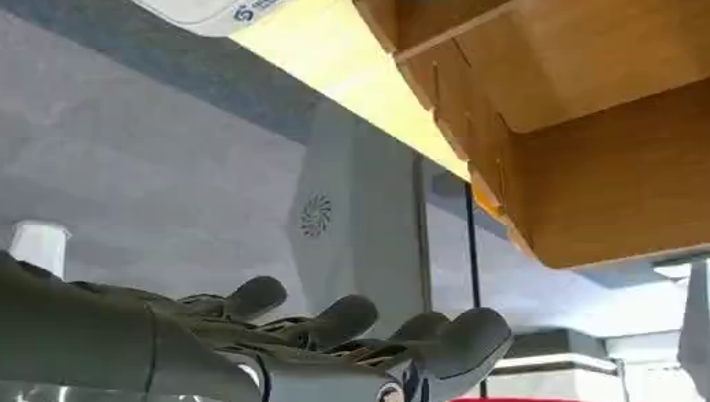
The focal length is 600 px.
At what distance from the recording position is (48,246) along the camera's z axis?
8.230 feet

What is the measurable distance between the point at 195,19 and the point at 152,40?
1275 millimetres

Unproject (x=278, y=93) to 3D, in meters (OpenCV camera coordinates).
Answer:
(-0.218, -0.304, 1.670)

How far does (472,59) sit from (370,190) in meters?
0.970

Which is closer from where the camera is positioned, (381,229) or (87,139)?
(381,229)

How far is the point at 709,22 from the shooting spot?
0.211 metres

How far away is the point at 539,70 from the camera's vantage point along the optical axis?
0.781ft

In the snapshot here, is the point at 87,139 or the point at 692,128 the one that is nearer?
the point at 692,128

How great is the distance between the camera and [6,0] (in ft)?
4.159

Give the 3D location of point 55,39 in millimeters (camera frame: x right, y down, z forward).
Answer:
(-726, -392, 1391)

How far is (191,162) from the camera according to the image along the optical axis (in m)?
2.029

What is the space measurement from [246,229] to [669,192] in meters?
2.510

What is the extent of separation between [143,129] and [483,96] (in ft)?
5.655

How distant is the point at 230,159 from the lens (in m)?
2.014

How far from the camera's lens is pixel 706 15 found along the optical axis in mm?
210

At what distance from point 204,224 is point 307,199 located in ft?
4.758

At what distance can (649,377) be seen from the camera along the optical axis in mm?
5370

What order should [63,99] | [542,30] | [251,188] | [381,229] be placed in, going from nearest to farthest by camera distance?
[542,30] → [381,229] → [63,99] → [251,188]

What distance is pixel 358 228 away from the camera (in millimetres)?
1143

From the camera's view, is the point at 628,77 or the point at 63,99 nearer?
the point at 628,77

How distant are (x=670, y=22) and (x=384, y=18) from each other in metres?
0.108

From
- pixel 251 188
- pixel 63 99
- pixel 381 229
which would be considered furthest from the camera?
pixel 251 188

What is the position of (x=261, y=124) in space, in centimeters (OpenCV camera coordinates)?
(-29.0, -23.7, 180.9)
